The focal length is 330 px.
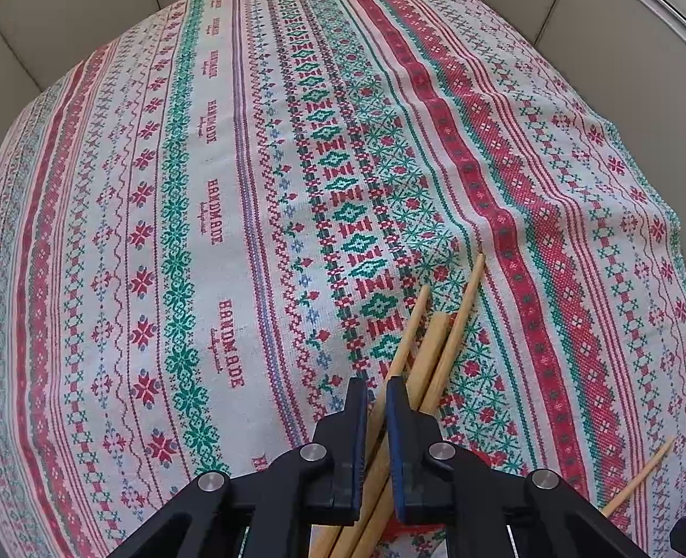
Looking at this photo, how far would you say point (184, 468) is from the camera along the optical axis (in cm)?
12.2

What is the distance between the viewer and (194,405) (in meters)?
0.131

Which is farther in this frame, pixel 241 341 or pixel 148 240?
pixel 148 240

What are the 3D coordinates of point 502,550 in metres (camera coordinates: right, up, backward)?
(0.028, -0.050, -0.041)

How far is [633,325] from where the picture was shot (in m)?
0.132

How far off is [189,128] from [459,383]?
8.42 inches

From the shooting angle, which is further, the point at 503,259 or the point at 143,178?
the point at 143,178

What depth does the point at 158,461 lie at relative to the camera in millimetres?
123

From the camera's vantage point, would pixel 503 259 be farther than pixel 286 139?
No

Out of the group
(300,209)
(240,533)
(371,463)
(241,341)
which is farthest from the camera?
(300,209)

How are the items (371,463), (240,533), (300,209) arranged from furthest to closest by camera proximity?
(300,209), (371,463), (240,533)

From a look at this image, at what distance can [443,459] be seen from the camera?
7.1 centimetres

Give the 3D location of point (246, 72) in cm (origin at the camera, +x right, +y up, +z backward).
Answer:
(-7.3, 14.8, -19.8)

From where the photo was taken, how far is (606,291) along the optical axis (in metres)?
0.138

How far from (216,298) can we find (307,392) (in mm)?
61

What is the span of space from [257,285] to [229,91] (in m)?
0.143

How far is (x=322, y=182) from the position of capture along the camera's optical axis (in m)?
0.167

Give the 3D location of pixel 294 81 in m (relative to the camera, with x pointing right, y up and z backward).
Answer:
(-0.035, 0.131, -0.192)

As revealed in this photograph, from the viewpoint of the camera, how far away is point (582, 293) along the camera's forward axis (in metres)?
0.139

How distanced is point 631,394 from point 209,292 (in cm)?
22.7

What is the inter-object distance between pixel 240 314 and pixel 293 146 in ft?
0.310

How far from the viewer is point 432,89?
0.185 m

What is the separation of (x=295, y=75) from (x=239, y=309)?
158 millimetres
